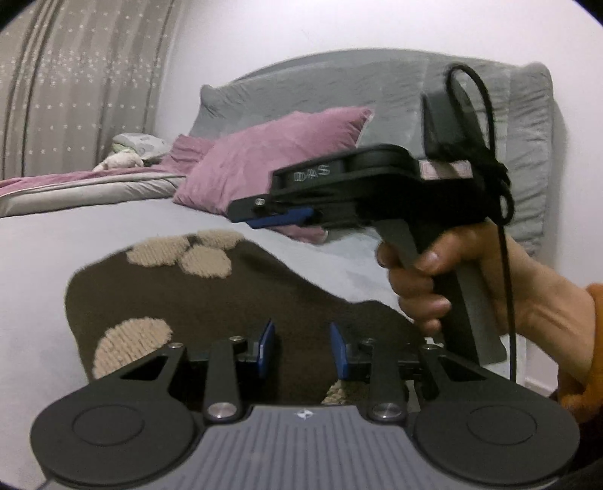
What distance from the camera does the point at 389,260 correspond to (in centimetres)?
19.1

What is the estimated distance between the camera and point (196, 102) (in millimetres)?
1647

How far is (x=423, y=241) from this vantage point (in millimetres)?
172

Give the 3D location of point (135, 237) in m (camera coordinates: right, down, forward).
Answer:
(-0.364, -0.050, 0.527)

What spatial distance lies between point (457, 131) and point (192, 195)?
859mm

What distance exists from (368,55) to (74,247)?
103.9 centimetres

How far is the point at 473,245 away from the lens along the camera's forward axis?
0.147 metres

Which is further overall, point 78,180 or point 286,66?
point 286,66

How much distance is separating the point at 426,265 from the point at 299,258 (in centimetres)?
38.5

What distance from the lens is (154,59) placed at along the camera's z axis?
1751mm

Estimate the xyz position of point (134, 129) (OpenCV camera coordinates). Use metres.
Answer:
(-1.477, -1.144, 1.931)

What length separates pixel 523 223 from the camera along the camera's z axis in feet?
1.661

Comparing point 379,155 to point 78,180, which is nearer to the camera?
point 379,155

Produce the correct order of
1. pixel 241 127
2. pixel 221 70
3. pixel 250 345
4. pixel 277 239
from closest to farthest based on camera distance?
pixel 250 345 < pixel 277 239 < pixel 241 127 < pixel 221 70

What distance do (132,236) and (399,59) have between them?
0.939 meters

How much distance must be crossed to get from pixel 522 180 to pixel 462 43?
57.0 cm

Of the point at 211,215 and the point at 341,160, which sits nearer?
the point at 341,160

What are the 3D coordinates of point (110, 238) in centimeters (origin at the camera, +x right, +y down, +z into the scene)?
(-40.9, -4.6, 49.3)

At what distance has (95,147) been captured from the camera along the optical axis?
5.455 feet

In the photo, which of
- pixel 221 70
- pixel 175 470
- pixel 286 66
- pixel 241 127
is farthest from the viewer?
pixel 221 70

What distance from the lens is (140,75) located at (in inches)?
68.10

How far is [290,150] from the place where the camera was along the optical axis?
0.655 meters

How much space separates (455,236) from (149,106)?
8.774 ft
